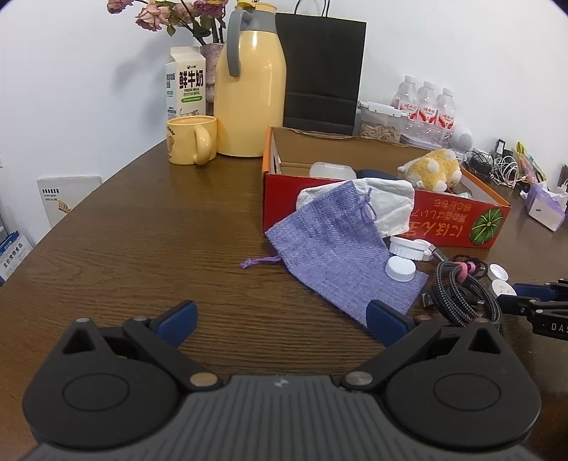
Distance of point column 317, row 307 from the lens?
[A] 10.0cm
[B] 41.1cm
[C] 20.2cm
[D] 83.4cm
C
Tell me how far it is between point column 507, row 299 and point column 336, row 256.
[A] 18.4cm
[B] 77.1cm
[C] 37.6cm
A
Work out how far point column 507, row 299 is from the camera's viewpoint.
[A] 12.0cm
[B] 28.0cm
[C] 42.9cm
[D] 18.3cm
D
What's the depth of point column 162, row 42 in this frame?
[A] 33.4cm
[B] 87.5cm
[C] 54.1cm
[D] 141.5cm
C
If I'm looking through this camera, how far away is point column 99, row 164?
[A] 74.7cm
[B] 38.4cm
A
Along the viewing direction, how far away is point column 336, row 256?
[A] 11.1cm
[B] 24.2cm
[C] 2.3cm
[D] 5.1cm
B
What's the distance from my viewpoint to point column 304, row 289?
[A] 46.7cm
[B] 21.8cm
B
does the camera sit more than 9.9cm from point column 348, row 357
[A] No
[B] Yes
B
